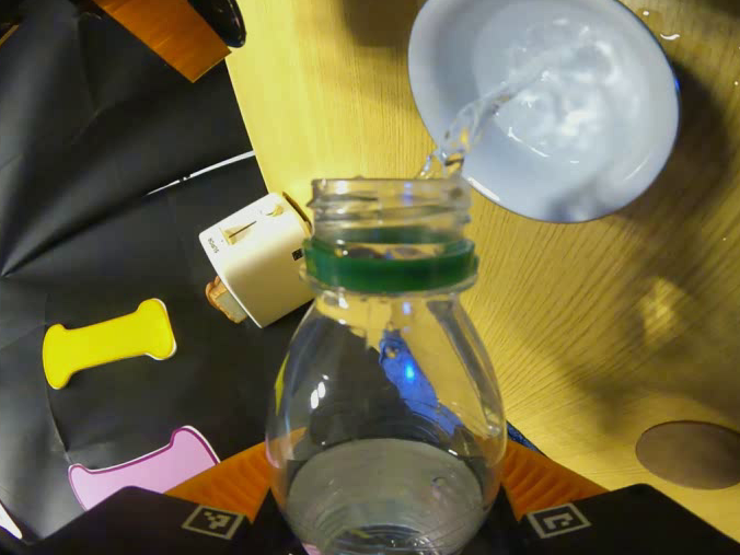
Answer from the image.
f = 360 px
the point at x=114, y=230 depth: 526 millimetres
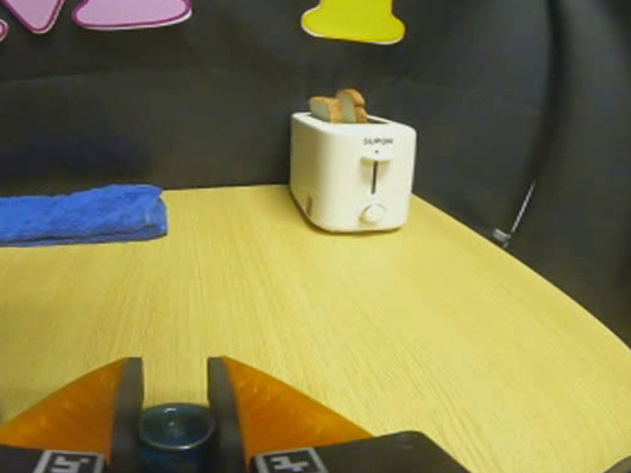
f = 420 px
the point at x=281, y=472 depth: 72 millimetres
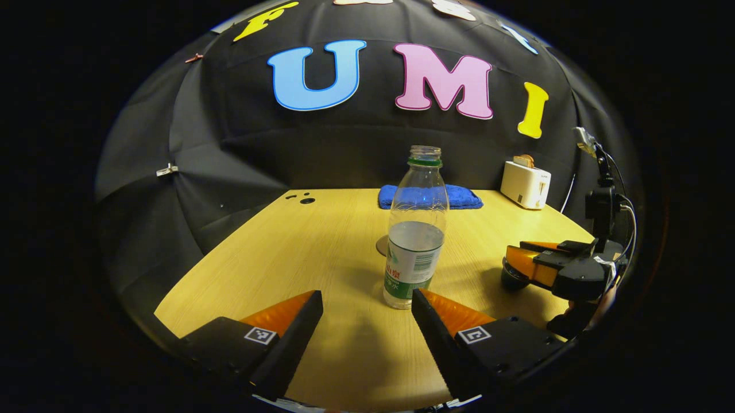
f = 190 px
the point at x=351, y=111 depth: 491 millimetres
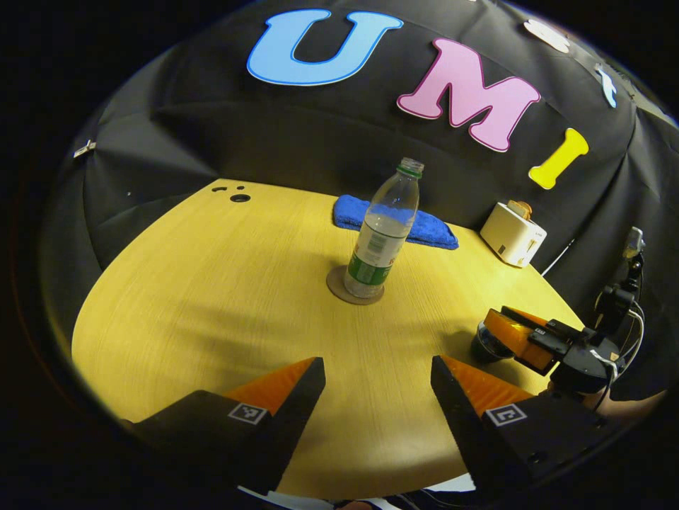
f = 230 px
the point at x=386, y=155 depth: 507 millimetres
